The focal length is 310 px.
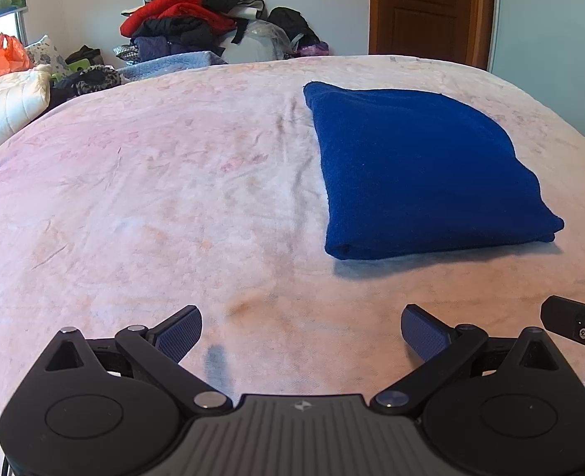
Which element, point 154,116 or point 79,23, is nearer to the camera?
point 154,116

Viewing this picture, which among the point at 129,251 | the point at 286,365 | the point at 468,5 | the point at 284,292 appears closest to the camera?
the point at 286,365

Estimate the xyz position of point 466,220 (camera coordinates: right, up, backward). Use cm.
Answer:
(11.9, 1.2, -19.0)

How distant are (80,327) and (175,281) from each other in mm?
78

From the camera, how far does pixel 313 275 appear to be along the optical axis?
194 mm

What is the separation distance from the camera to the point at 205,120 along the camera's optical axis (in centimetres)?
39.6

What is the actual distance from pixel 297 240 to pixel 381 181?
71 millimetres

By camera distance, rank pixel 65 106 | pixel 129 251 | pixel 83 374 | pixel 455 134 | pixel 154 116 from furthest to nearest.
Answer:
pixel 65 106, pixel 154 116, pixel 455 134, pixel 129 251, pixel 83 374

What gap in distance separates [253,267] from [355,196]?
0.265 ft

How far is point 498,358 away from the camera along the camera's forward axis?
78 mm

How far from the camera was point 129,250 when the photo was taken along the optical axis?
219 mm

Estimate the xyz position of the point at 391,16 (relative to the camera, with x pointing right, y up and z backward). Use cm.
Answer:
(74.1, 169.0, -184.0)

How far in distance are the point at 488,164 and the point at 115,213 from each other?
0.333 metres

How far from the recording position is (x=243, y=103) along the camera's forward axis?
1.428 feet

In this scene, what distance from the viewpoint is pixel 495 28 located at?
927 mm

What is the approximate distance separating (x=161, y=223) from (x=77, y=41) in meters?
3.088

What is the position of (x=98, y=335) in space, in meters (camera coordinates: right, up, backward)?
(-0.125, -0.062, -0.164)

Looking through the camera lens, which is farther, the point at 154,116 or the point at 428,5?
the point at 428,5

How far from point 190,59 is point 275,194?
2.839 feet

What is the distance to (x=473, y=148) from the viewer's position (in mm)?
233

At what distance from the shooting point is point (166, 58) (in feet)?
2.830

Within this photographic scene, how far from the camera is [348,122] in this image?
0.253 meters
